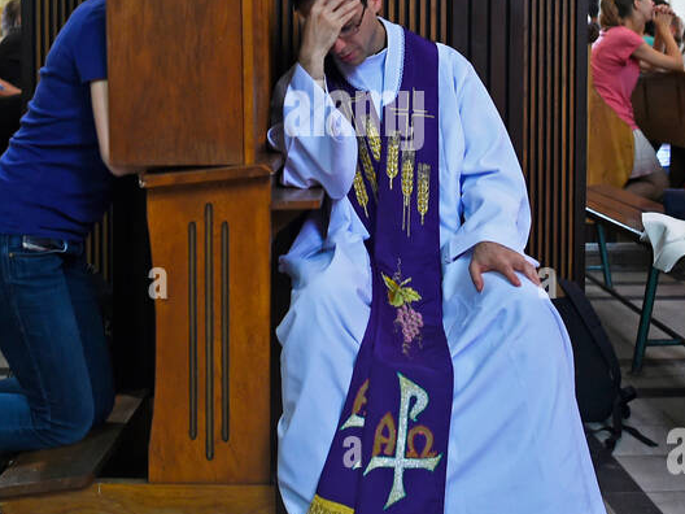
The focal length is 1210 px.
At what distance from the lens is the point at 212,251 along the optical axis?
2631mm

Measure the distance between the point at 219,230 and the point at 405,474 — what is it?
648 mm

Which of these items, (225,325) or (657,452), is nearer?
(225,325)

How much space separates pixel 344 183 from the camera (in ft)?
9.31

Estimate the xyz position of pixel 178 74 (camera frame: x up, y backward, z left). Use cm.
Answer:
(38, -253, 34)

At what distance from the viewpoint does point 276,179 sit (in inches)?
113

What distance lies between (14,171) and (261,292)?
610mm

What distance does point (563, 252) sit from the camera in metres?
4.11

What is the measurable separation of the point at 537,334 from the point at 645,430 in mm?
1274

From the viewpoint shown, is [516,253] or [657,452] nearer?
[516,253]

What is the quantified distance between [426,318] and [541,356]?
1.08 ft

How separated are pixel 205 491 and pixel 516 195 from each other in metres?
1.00

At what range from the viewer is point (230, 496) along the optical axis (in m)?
2.67

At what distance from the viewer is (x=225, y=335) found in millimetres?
2662

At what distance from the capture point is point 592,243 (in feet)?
23.4

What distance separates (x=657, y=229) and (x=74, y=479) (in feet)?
7.03

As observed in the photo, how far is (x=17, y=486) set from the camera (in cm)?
262

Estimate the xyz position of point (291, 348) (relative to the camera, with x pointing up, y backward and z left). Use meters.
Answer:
(-0.19, -2.62, 0.11)

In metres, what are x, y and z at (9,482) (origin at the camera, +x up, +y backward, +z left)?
(-0.48, -2.64, 0.71)

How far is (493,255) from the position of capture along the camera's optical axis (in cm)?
272
